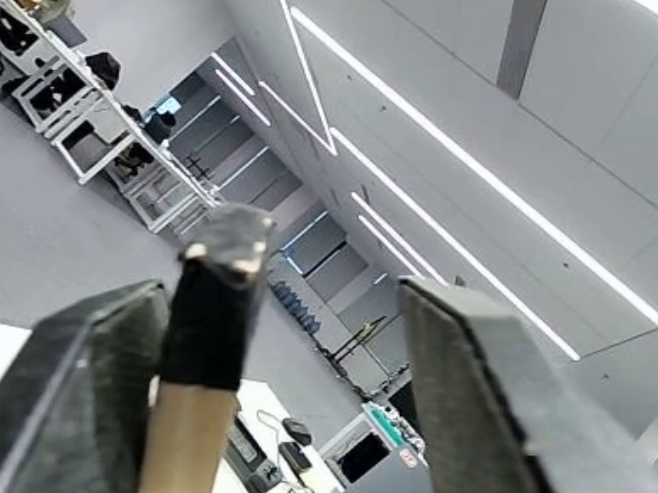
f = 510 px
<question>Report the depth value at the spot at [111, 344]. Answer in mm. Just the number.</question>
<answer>72</answer>
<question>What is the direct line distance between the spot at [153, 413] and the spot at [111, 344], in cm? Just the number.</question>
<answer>1.4</answer>
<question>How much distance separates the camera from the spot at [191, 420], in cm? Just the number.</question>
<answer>7.6</answer>
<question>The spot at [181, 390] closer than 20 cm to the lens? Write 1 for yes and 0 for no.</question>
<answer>1</answer>
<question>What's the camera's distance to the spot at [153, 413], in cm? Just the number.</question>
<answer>7.8</answer>
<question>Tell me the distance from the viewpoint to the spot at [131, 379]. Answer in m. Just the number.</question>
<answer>0.080</answer>
